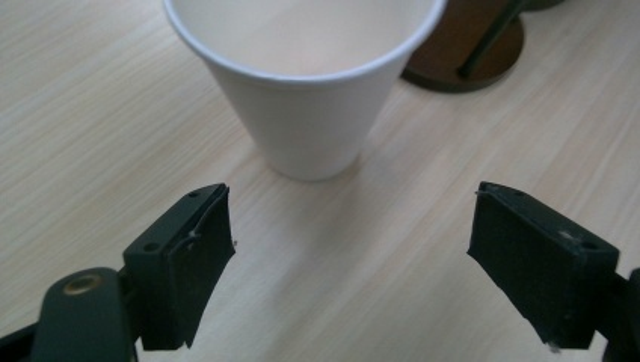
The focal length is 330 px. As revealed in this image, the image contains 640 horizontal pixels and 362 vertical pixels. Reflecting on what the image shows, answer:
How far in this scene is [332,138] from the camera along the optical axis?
13.8 centimetres

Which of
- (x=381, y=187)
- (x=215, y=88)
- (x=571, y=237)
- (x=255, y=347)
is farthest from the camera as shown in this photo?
(x=215, y=88)

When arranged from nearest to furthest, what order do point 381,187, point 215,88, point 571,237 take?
point 571,237 → point 381,187 → point 215,88

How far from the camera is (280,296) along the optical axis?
0.169m

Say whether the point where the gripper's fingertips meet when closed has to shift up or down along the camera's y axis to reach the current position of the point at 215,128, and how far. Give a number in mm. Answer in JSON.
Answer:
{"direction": "up", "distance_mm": 40}

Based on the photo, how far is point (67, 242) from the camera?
177 mm

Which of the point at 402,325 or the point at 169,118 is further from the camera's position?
the point at 169,118

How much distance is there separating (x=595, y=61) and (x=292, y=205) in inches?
9.38

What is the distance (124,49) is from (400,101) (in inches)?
7.65

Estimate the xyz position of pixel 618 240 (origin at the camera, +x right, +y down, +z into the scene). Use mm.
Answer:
(167, 33, 183)

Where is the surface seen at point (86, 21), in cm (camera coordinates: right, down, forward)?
(-16.9, -11.6, 23.6)

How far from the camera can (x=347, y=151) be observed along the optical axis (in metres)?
0.165

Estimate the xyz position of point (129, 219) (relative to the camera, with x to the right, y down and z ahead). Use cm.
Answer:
(-10.7, 2.1, 18.2)

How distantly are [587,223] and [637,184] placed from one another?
0.045 m

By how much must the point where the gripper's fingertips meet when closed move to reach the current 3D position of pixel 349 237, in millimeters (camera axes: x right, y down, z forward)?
(6, 24, 67)

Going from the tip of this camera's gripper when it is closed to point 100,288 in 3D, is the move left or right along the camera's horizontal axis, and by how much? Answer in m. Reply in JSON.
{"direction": "left", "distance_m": 0.051}

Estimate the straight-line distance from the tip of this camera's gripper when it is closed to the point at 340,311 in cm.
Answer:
7.9

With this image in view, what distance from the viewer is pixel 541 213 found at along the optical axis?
7.6 centimetres

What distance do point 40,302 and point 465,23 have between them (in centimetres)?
30.4

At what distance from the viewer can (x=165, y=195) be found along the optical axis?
188mm

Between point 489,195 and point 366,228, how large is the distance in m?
0.100

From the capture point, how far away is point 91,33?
23.1 centimetres

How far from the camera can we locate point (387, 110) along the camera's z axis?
0.212 metres

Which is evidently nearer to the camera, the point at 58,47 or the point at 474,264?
the point at 474,264

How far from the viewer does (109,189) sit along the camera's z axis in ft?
0.619

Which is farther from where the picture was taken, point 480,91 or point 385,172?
point 480,91

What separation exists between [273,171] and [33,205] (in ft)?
0.449
